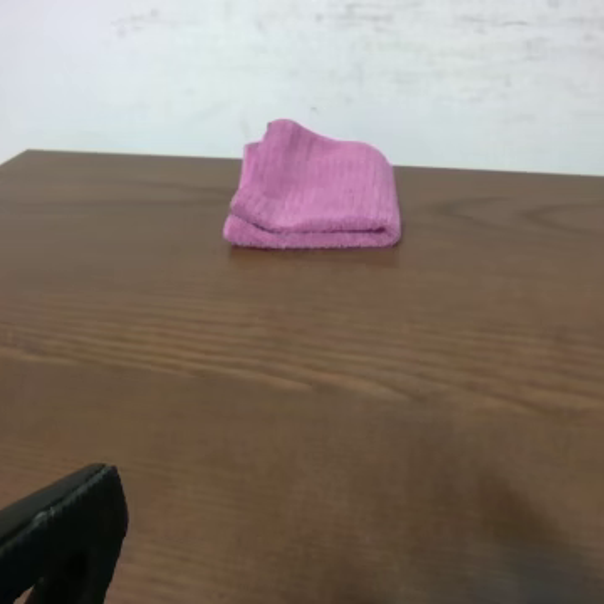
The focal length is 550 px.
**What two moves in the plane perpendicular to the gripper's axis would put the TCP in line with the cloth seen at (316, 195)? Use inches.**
Left 1.9 inches and down 2.2 inches.

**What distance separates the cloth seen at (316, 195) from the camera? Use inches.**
Around 19.1 inches.

